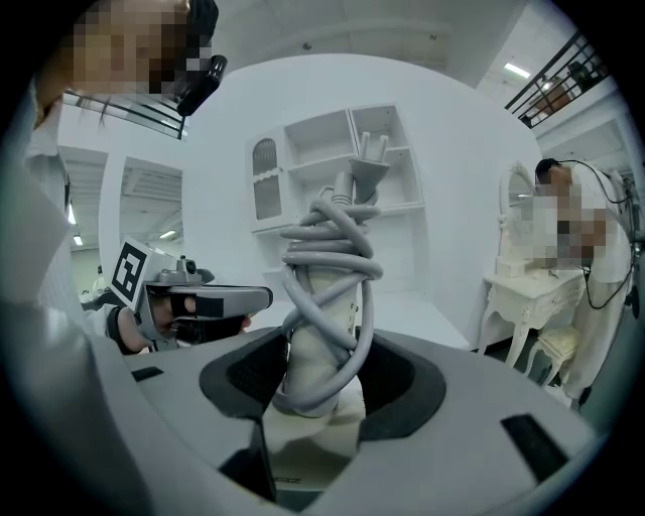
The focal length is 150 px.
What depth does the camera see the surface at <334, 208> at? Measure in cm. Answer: 9.0 centimeters.
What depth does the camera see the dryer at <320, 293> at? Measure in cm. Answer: 8.9 centimeters.
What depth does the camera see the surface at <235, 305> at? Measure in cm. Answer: 13.0 centimeters.
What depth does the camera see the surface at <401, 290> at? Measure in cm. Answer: 97.2 centimeters.
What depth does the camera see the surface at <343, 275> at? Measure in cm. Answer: 9.4 centimeters.
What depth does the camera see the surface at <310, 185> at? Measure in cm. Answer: 103.3 centimeters.
